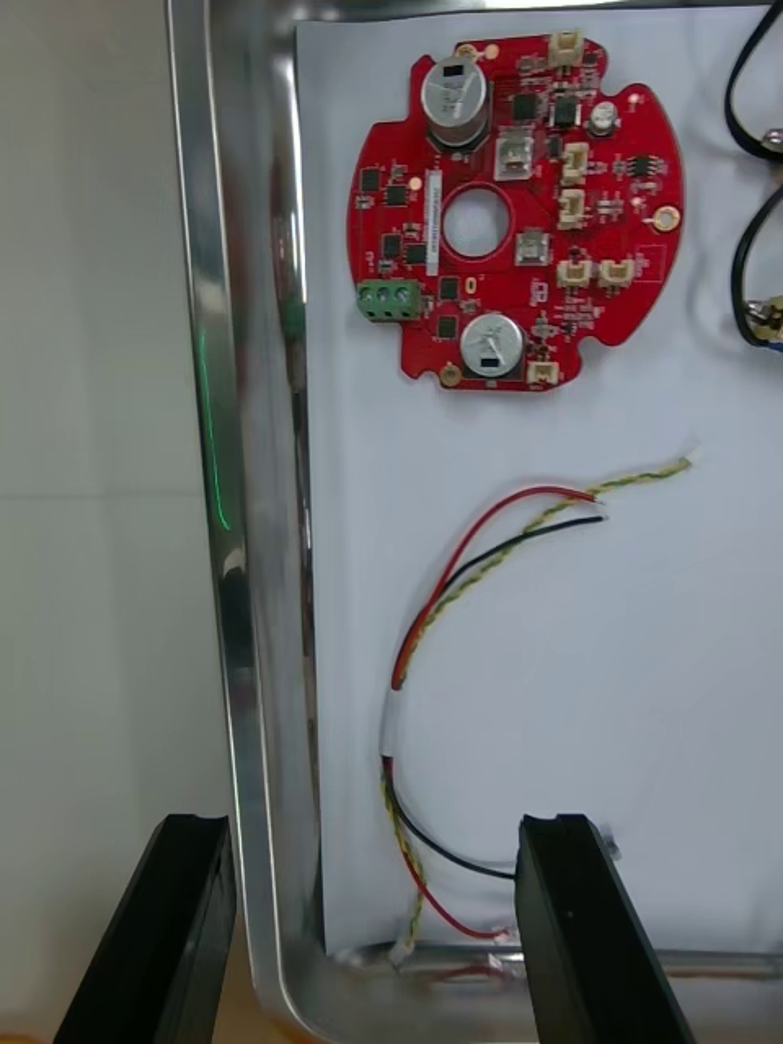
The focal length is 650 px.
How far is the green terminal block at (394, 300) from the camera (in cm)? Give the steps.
Real span ≈ 1.8 cm
Opposite edges: (358, 300), (420, 300)
Apparent span = 420 - 358 = 62 px
Depth = focal length * real span / apparent span = 650 * 1.8 / 62 = 18.9 cm
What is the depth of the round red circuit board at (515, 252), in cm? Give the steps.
Real span ≈ 9.1 cm
Opposite edges: (515, 39), (515, 390)
Apparent span = 390 - 39 = 351 px
Depth = focal length * real span / apparent span = 650 * 9.1 / 351 = 16.9 cm
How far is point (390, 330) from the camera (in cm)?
19.1
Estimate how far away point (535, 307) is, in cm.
17.7
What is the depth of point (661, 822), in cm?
22.0
